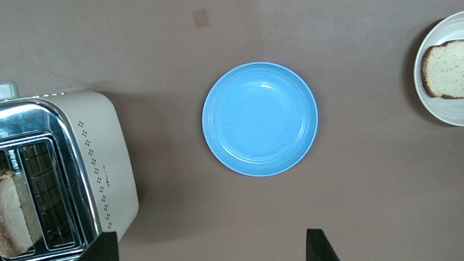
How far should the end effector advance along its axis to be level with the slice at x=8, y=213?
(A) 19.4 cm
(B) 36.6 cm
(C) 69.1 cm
(A) 19.4 cm
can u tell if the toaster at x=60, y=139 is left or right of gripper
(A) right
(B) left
(B) left
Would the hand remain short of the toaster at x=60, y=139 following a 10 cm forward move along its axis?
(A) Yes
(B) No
(A) Yes
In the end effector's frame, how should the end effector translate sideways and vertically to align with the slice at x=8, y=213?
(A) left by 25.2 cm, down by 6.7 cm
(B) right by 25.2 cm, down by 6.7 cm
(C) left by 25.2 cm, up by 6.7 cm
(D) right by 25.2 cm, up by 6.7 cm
(A) left by 25.2 cm, down by 6.7 cm
